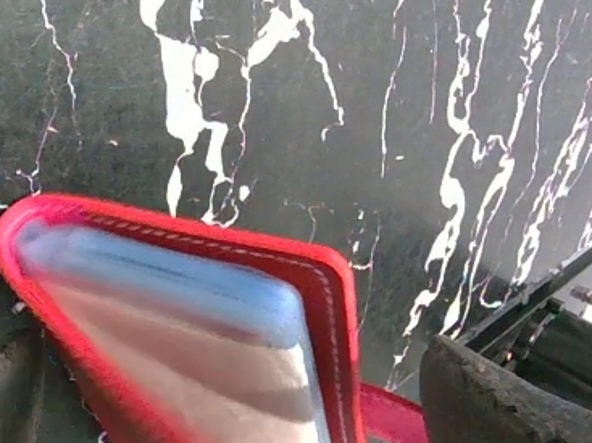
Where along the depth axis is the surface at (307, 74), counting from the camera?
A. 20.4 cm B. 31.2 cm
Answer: A.
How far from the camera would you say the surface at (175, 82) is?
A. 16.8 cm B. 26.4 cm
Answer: A.
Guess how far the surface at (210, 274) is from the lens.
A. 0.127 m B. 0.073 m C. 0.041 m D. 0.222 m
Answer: A.
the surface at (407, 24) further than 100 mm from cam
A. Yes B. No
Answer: A.
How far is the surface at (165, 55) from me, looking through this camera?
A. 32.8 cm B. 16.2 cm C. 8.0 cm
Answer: B.
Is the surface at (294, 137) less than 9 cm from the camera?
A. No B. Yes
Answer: A.
